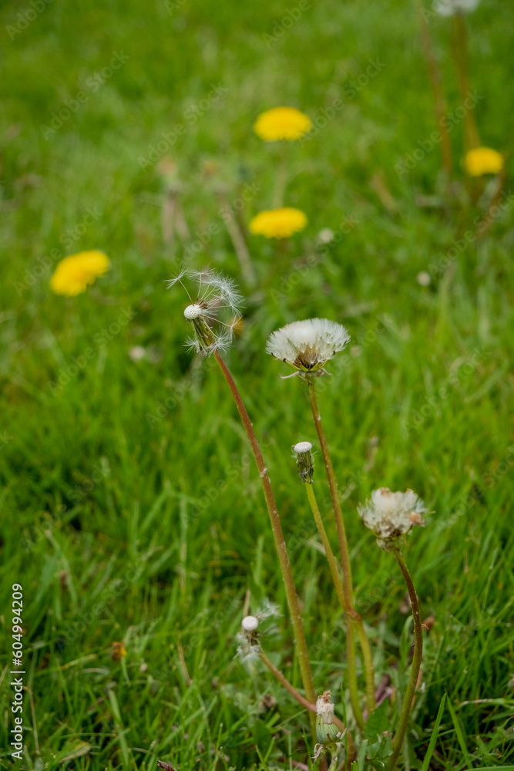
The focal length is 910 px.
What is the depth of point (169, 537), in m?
0.483
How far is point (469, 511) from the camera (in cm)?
46.7
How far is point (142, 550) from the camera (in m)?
0.477
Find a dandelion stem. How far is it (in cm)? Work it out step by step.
Location: (276, 536)
Opposite edges: (217, 351), (313, 730)
Size in the image = sqrt((313 - 217)^2 + (730 - 351)^2) = 391 px
Physical size ≈ 14.3 cm
Depth = focal length * physical size / size in the image = 910 * 14.3 / 391 = 33.3 cm
